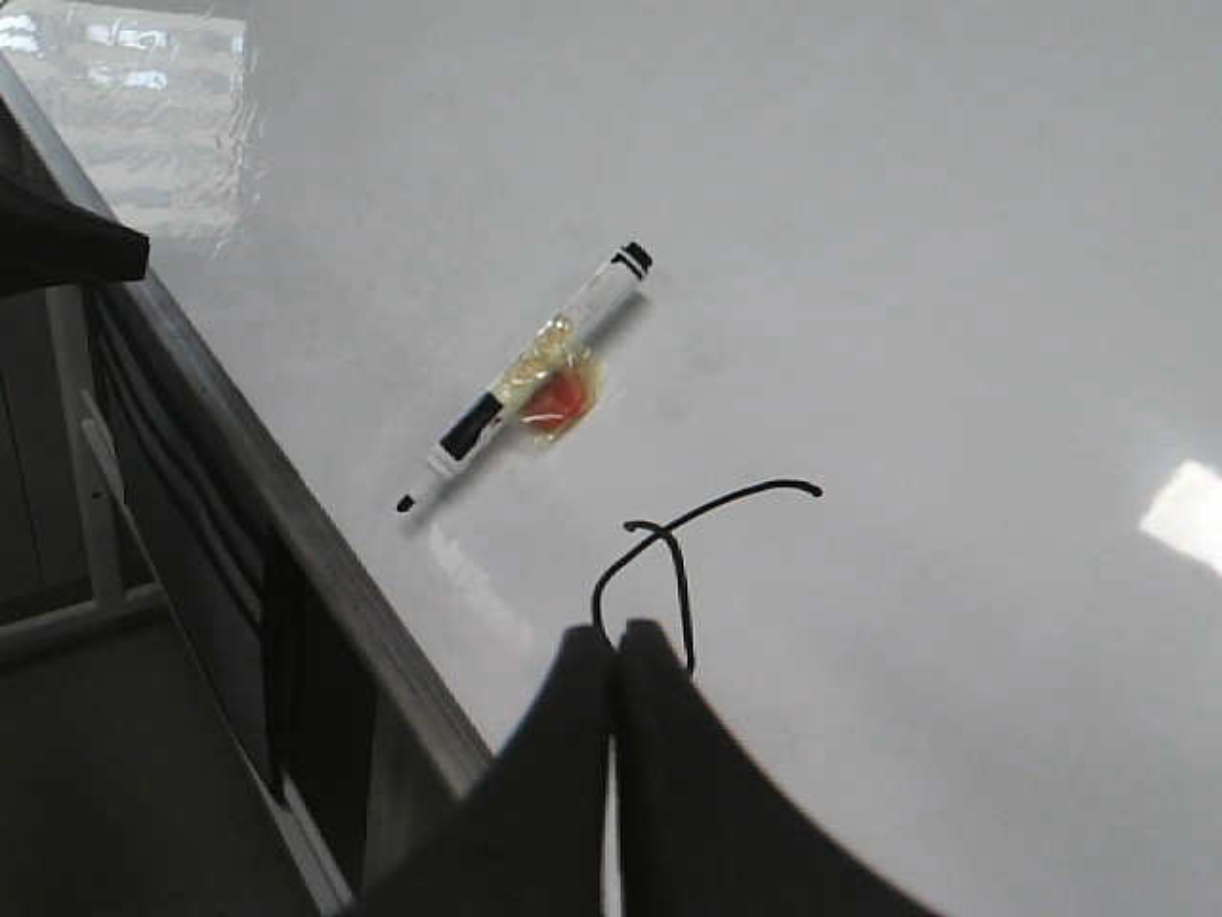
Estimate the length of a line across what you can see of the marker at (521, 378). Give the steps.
Real size: about 14.5 cm
Edges: (398, 509), (642, 251)
Size in the image = sqrt((642 - 398)^2 + (509 - 251)^2) = 355 px
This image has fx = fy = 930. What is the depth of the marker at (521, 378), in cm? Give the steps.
Depth = focal length * real size / size in the image = 930 * 14.5 / 355 = 38.0 cm
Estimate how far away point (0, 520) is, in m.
1.153
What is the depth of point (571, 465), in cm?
36.2
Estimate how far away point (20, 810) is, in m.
1.136
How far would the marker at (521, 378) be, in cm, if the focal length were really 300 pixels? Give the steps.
Depth = focal length * real size / size in the image = 300 * 14.5 / 355 = 12.3 cm
